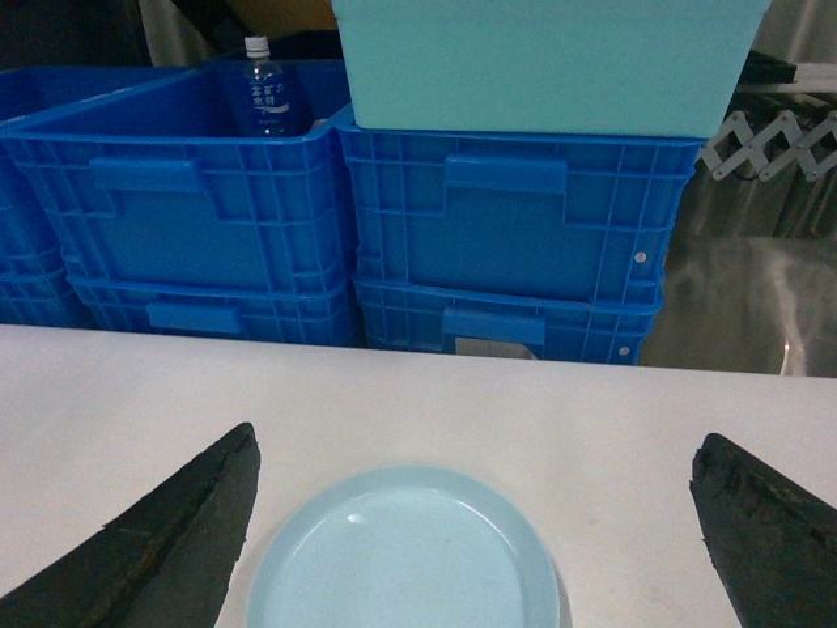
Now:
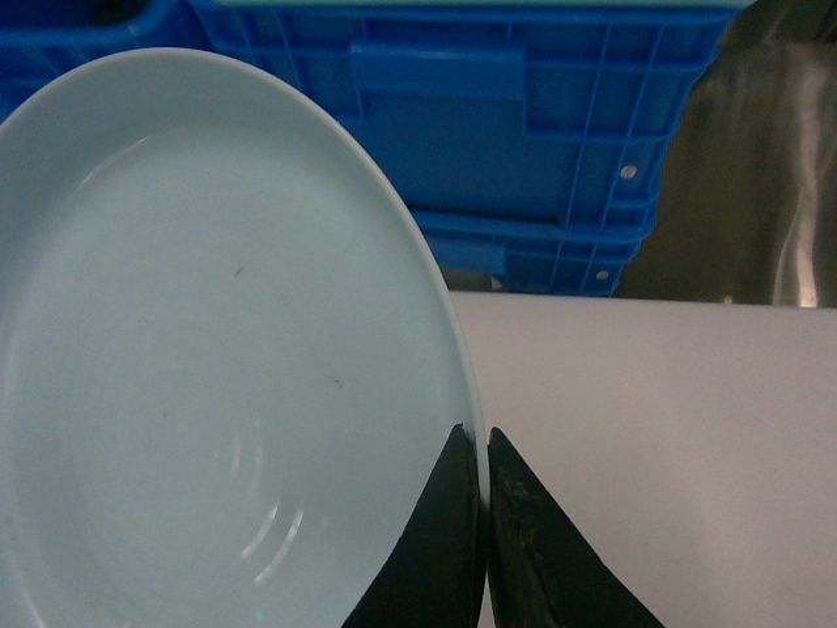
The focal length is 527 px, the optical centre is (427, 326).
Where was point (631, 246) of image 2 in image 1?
[646, 320]
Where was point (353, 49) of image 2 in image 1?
[449, 159]
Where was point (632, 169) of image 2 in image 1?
[643, 255]
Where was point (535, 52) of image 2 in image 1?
[573, 164]
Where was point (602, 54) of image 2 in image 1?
[618, 165]
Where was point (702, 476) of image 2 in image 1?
hidden
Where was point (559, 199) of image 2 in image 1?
[588, 280]
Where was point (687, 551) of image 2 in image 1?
hidden
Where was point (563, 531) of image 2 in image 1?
on the gripper
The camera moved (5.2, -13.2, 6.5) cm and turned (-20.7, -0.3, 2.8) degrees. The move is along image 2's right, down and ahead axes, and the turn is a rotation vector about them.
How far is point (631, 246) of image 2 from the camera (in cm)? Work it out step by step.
Same point in image 1: (646, 320)
Lens distortion: small
Corrected for the turn = (646, 320) rotated by (20.7, 0.3, -2.8) degrees = (661, 108)
Parallax in y = 108 - 246 = -138 px
Pixels from centre = 108 - 326 = -218 px
Depth = (focal length * move down - pixels from centre * move ahead) / parallax = (527 * (-13.2) - (-218) * 6.5) / (-138) = (-6956.4 - (-1417)) / (-138) = -5539.4 / (-138) = 40.1 cm
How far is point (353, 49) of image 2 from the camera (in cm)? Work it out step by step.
Same point in image 1: (449, 159)
Lens distortion: small
Corrected for the turn = (449, 159) rotated by (20.7, 0.3, -2.8) degrees = (442, -91)
Parallax in y = -91 - 49 = -140 px
Pixels from centre = -91 - 326 = -417 px
Depth = (focal length * move down - pixels from centre * move ahead) / parallax = (527 * (-13.2) - (-417) * 6.5) / (-140) = (-6956.4 - (-2710.5)) / (-140) = -4245.9 / (-140) = 30.3 cm
